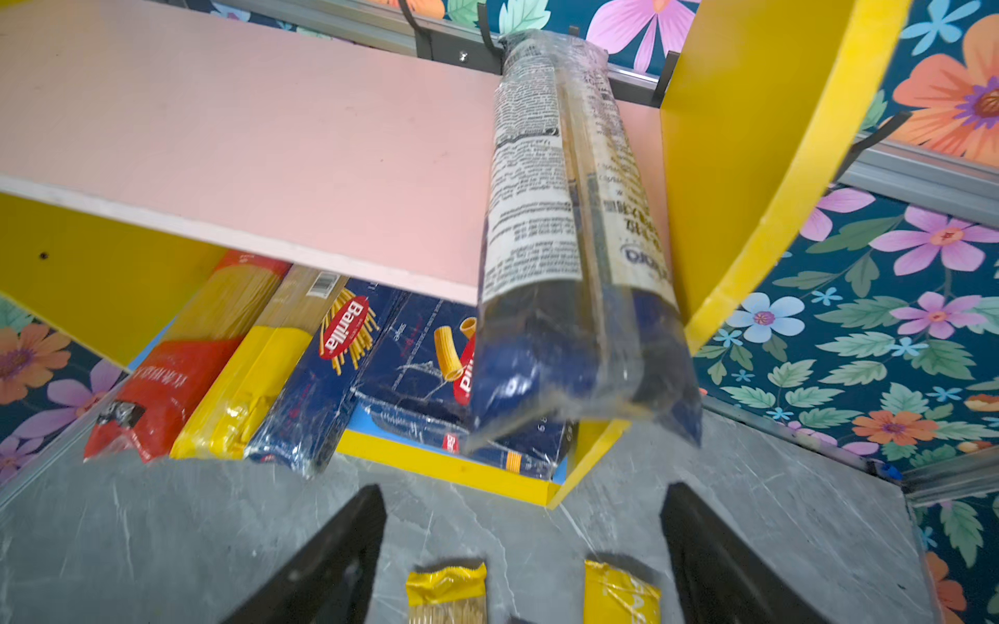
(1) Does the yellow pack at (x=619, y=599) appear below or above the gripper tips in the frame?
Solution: The yellow pack at (x=619, y=599) appears below the gripper tips in the frame.
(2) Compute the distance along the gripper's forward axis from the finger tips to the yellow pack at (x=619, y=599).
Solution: Still 5.8 inches.
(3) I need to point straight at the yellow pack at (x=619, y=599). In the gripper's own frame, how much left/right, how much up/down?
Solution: You'd move 4.4 inches right and 14.7 inches down.
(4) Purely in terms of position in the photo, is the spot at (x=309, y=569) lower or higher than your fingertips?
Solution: In the photo, the spot at (x=309, y=569) appears lower than the fingertips.
